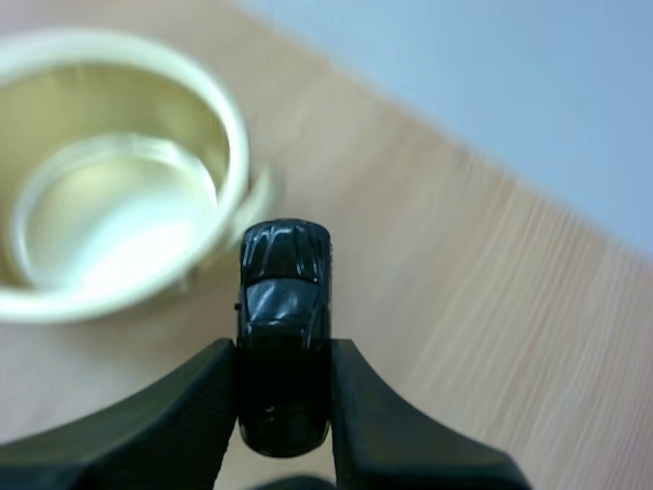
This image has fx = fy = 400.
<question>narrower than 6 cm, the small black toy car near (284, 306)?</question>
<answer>Yes.</answer>
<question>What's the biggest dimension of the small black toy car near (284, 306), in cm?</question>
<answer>6.9 cm.</answer>
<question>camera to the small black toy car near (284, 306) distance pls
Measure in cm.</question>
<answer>11.2 cm.</answer>
